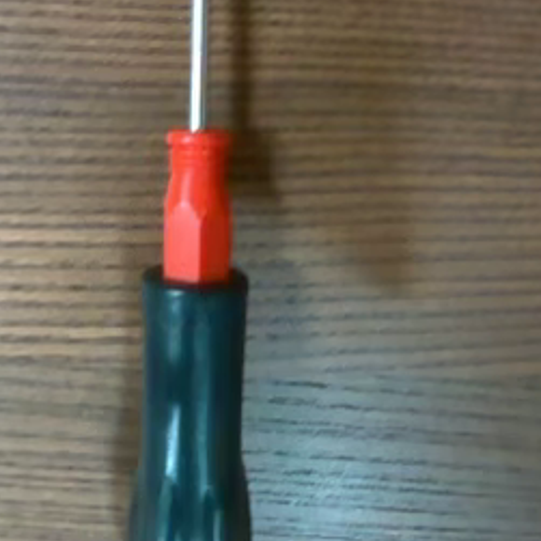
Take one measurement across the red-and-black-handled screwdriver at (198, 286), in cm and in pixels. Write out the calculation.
True size ≈ 1.7 cm
Edge pixels: (143, 283), (246, 289)
Size in pixels = sqrt((246 - 143)^2 + (289 - 283)^2) = 103 px
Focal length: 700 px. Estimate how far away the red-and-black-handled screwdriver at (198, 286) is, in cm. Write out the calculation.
Distance = focal length * true size / size in pixels = 700 * 1.7 / 103 = 11.6 cm
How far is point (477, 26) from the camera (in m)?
0.115
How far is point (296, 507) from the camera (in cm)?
14.4
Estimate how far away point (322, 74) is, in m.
0.117
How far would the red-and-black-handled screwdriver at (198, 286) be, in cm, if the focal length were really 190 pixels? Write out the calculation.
Distance = focal length * true size / size in pixels = 190 * 1.7 / 103 = 3.1 cm
